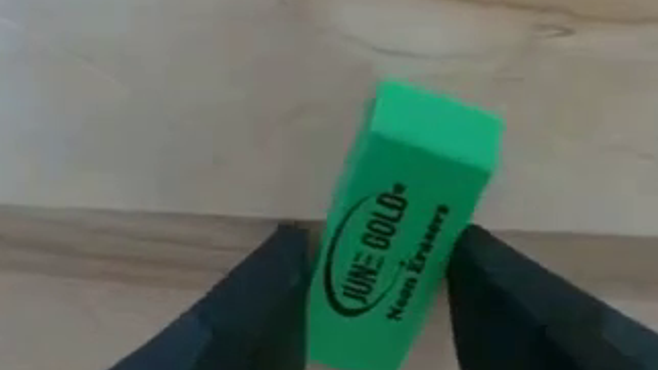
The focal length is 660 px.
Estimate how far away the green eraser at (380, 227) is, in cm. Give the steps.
Actual span: about 1.9 cm
Edge pixels: (332, 209), (448, 254)
Span in pixels = sqrt((448 - 332)^2 + (254 - 209)^2) = 124 px
Depth = focal length * actual span / span in pixels = 660 * 1.9 / 124 = 10.1 cm
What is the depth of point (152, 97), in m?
0.092
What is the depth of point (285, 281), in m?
0.083
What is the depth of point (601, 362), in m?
0.063
